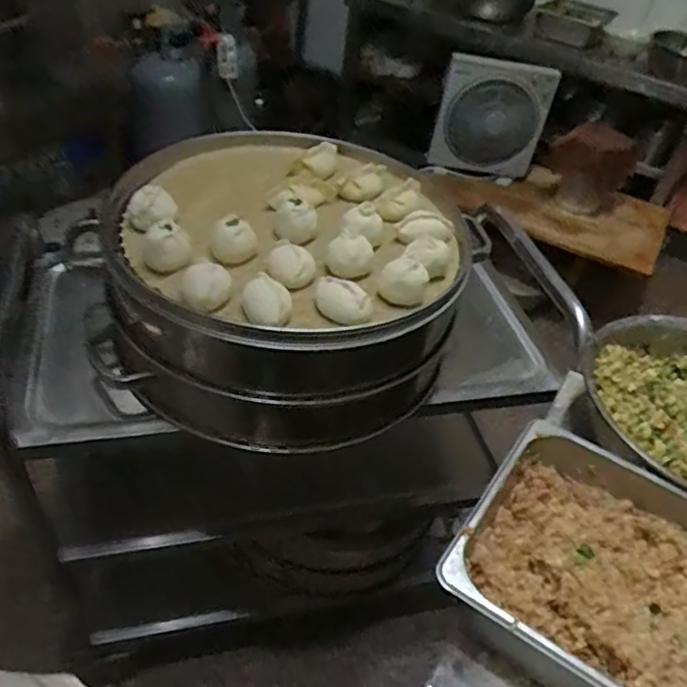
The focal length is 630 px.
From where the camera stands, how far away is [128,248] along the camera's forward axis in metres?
0.815

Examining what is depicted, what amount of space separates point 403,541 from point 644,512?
57.0 centimetres

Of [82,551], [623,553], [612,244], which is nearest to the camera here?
[623,553]

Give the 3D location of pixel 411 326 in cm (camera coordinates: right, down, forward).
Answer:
(8.1, -2.1, 75.8)

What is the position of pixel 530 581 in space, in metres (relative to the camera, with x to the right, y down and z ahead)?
(0.196, 0.249, 0.665)

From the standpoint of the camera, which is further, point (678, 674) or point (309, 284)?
point (309, 284)

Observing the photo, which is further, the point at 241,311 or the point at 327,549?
the point at 327,549

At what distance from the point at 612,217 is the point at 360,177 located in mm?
1647

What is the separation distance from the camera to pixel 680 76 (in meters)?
2.207

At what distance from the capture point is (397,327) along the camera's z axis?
74.2cm

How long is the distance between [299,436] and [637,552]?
0.441m

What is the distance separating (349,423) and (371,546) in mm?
393

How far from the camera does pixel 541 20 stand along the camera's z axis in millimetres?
2412

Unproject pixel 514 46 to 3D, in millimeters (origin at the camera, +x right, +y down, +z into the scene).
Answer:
(608, -1057, 2260)

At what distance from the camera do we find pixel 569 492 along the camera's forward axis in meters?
0.736

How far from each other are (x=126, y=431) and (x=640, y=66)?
7.659ft

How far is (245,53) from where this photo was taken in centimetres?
259.6

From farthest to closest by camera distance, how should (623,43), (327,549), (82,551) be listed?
(623,43) > (327,549) > (82,551)

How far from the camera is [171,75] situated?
227.8 centimetres

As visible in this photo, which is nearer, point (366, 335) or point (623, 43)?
point (366, 335)

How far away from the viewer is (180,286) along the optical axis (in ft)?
2.560

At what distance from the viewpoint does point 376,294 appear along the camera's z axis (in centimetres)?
82.1

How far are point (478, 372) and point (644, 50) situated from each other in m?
1.960
